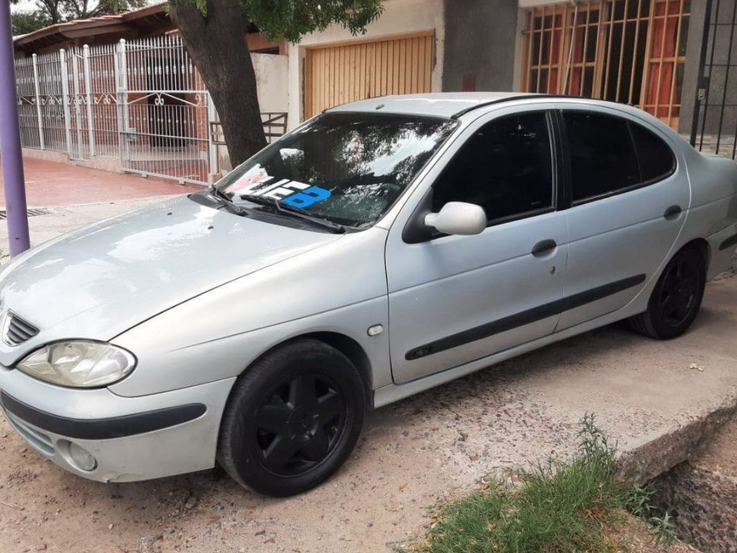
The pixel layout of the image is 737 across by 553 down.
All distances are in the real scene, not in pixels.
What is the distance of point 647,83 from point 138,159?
385 inches

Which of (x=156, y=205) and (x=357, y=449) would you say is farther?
(x=156, y=205)

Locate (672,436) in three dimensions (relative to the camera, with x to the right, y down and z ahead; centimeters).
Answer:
(141, 74, 342)

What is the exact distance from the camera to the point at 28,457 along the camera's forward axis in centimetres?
334

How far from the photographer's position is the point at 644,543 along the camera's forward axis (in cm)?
270

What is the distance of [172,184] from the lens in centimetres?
1274

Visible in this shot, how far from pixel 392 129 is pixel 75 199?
8491 millimetres

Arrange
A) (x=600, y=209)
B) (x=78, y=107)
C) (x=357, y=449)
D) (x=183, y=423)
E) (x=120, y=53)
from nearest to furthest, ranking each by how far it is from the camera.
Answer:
(x=183, y=423) < (x=357, y=449) < (x=600, y=209) < (x=120, y=53) < (x=78, y=107)

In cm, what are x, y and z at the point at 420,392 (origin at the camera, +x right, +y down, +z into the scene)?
(26, 57, 363)

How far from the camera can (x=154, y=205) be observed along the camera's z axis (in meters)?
4.02

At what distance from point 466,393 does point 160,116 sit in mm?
10659

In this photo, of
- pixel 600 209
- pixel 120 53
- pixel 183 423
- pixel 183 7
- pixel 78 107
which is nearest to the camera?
pixel 183 423

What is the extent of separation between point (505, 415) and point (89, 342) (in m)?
1.98

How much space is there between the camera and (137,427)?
8.28 feet

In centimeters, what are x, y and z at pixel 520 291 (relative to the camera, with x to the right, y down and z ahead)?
(74, 7, 358)

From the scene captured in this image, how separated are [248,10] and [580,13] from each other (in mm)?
4008

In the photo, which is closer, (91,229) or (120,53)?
(91,229)

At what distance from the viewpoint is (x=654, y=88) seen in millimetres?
7616

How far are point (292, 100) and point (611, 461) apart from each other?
10.5 meters

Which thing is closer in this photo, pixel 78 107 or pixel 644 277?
pixel 644 277

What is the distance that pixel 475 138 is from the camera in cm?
350

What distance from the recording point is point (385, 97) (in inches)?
165

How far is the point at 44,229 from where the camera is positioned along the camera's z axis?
831cm
